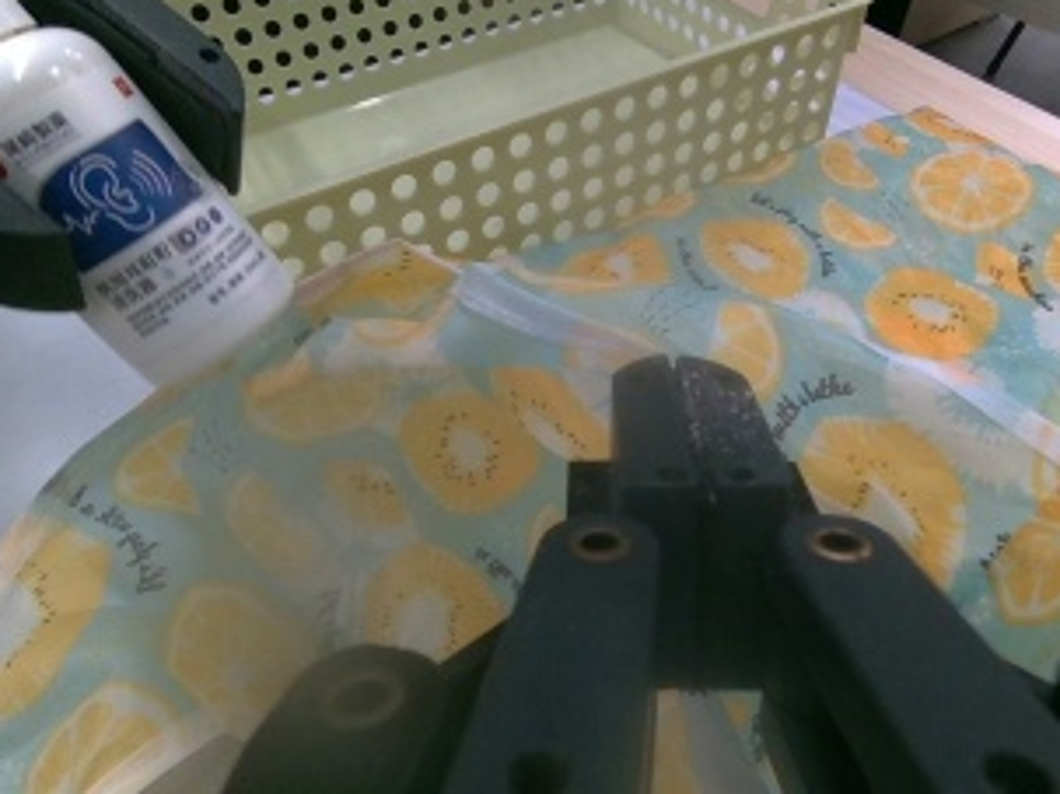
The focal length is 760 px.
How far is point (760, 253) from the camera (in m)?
0.32
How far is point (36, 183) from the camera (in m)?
0.11
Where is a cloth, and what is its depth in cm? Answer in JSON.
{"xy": [1051, 390], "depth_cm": 26.2}
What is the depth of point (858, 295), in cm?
30.5
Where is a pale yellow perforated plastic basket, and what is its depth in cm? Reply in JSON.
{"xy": [498, 96], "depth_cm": 43.4}
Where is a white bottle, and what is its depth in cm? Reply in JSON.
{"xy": [26, 96], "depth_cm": 10.7}
